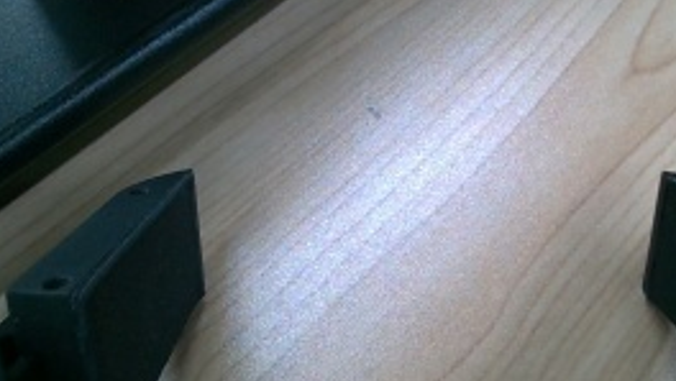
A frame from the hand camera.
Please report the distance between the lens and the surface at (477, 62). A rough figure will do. 5 in.
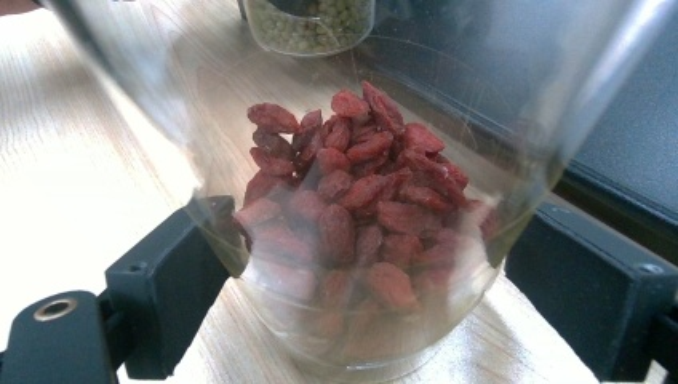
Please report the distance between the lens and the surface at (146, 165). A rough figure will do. 6 in.
